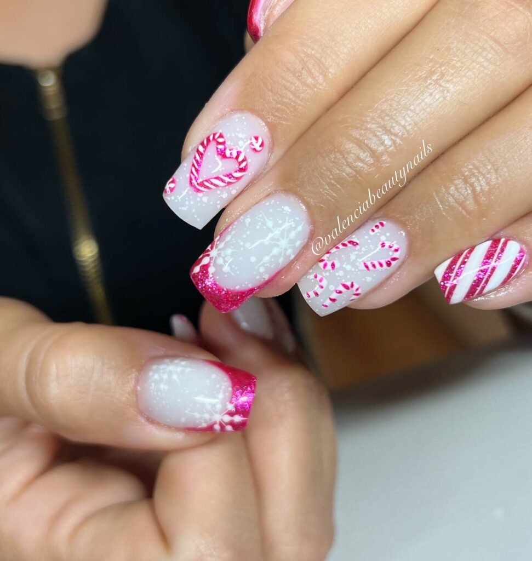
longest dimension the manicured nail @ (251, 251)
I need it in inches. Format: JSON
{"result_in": 0.7}
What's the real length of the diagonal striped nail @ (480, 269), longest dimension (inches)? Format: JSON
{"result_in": 0.5}
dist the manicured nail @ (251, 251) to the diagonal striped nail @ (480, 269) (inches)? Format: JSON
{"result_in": 1.3}
